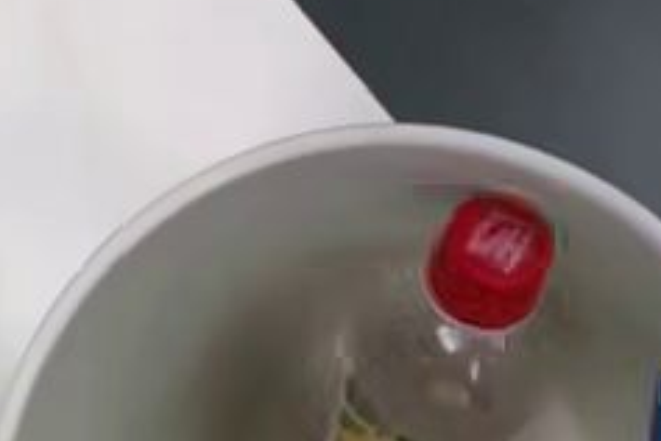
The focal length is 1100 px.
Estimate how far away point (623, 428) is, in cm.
40.1
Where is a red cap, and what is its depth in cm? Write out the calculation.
Position in the image: (486, 260)
Edge pixels: (465, 322), (518, 202)
Apparent size = sqrt((518 - 465)^2 + (322 - 202)^2) = 131 px
True size ≈ 3.8 cm
Depth = focal length * true size / apparent size = 1100 * 3.8 / 131 = 31.9 cm
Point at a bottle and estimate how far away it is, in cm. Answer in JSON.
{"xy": [436, 378], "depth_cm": 34.5}
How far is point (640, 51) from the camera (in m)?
1.271
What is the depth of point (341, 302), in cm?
44.7
